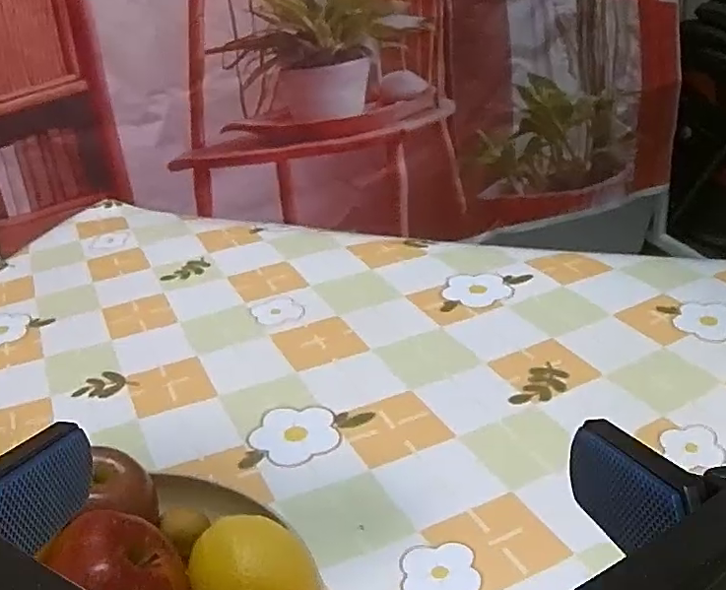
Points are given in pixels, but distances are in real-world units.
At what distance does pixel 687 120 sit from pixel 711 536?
1.483 metres

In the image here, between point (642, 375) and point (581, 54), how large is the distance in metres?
0.895

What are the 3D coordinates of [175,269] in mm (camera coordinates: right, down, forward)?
(-164, -22, 630)

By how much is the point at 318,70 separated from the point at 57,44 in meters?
0.372

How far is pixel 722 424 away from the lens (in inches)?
15.37

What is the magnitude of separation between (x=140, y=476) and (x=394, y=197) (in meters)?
0.873

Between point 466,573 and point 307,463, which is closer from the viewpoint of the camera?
point 466,573

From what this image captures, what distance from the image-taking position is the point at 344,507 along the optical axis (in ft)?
1.227

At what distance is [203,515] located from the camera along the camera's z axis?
13.83 inches

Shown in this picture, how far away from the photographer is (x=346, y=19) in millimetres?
1004

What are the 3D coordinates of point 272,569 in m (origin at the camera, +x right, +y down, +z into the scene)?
(-0.035, 0.110, 0.278)

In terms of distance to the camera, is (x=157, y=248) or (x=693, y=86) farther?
(x=693, y=86)

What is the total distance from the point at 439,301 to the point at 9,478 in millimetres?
461

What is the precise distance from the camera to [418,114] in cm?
111.5

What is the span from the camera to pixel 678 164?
1.425 meters

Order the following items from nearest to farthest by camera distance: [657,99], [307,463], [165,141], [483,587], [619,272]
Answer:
[483,587] < [307,463] < [619,272] < [165,141] < [657,99]

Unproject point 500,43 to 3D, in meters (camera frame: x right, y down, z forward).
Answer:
(0.224, -0.400, 1.118)

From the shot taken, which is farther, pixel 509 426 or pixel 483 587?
pixel 509 426

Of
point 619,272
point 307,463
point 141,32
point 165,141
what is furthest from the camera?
point 165,141

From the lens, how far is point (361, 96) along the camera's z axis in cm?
106.5

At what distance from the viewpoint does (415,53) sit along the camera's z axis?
42.15 inches

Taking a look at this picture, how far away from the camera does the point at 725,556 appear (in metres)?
0.069

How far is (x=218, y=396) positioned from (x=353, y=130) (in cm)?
69.6
